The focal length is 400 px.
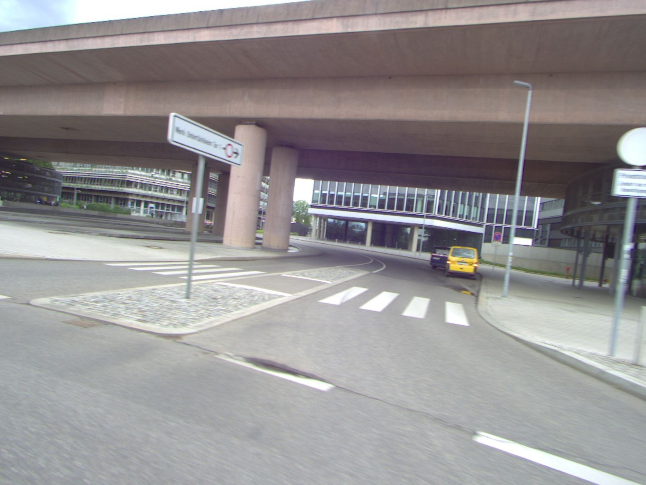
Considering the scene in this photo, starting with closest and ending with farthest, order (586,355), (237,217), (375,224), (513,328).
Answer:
(586,355)
(513,328)
(237,217)
(375,224)

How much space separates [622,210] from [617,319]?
37.3 ft

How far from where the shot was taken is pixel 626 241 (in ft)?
89.6

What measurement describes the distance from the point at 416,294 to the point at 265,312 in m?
7.27

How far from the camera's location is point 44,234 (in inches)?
683

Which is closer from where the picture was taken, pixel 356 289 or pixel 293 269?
pixel 356 289

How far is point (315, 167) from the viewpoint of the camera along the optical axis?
3943cm

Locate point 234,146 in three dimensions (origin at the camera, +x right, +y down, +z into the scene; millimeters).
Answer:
(-1890, -1966, 8618)

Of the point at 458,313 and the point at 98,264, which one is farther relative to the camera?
the point at 98,264

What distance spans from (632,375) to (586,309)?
36.0ft

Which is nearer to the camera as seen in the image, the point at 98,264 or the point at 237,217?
the point at 98,264

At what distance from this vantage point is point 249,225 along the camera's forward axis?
2503cm

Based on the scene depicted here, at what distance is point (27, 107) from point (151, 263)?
28351 millimetres

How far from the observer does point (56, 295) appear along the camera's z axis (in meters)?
7.13

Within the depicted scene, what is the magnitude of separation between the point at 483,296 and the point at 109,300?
491 inches

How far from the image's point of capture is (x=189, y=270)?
12.6 m

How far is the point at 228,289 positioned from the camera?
960 cm

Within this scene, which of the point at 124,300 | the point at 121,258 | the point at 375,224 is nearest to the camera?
the point at 124,300

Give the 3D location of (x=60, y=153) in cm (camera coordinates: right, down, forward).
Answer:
(-3496, -1133, 5399)

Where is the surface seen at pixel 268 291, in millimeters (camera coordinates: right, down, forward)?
(-1362, 1189, 9983)

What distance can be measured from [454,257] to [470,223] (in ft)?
152

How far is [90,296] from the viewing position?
7136mm

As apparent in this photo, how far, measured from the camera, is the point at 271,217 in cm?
2936
